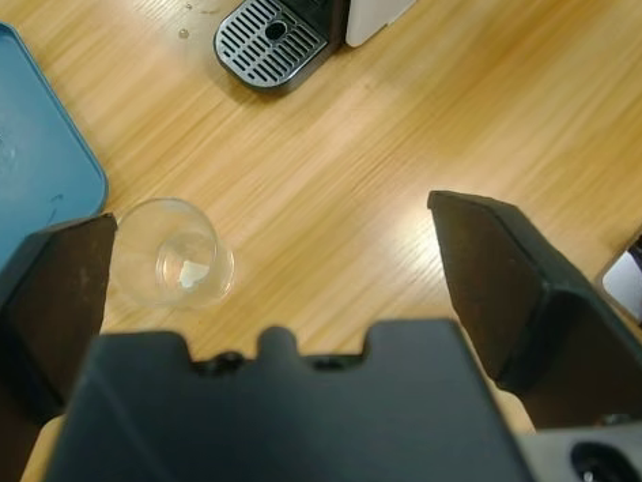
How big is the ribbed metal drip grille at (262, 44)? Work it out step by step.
True size ≈ 7.3 cm
Edge pixels: (235, 72), (293, 14)
Size in pixels = sqrt((293 - 235)^2 + (72 - 14)^2) = 82 px
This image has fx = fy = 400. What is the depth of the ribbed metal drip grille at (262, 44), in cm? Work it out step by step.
Distance = focal length * true size / size in pixels = 400 * 7.3 / 82 = 35.6 cm
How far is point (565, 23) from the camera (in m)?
0.355
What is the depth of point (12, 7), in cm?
40.4
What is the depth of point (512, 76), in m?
0.350
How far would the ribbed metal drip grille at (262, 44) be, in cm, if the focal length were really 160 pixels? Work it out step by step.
Distance = focal length * true size / size in pixels = 160 * 7.3 / 82 = 14.2 cm
